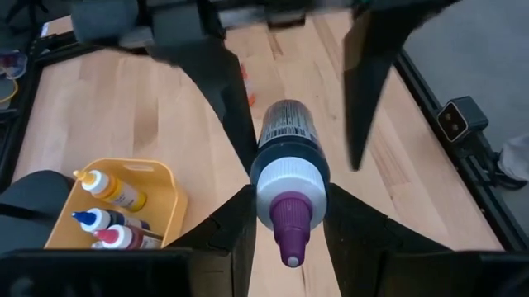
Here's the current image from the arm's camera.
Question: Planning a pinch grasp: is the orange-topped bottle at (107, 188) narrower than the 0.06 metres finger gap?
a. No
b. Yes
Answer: b. Yes

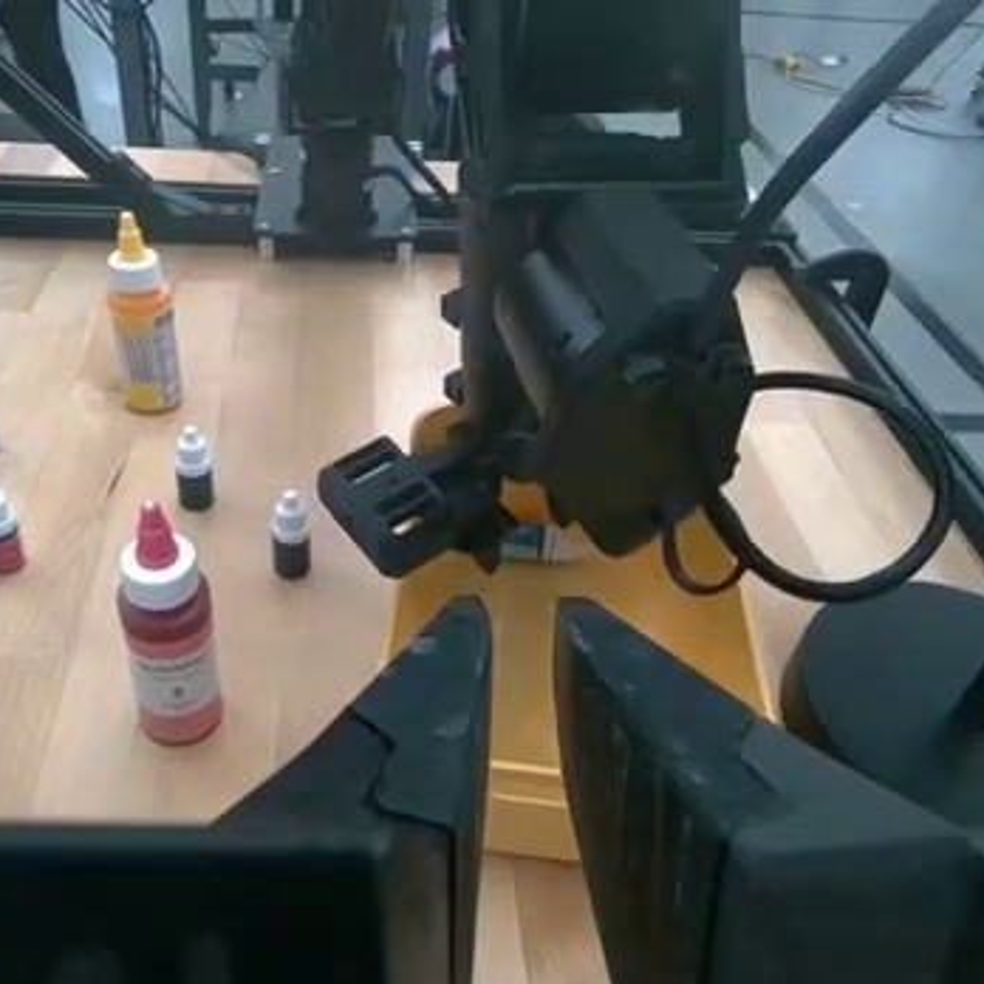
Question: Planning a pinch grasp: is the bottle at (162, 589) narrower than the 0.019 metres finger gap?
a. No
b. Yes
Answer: a. No

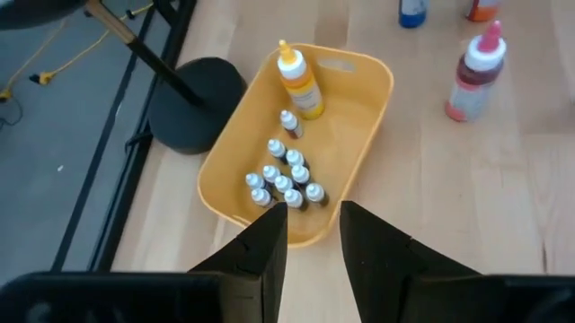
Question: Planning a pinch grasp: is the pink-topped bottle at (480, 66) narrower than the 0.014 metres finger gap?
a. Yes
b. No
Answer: b. No

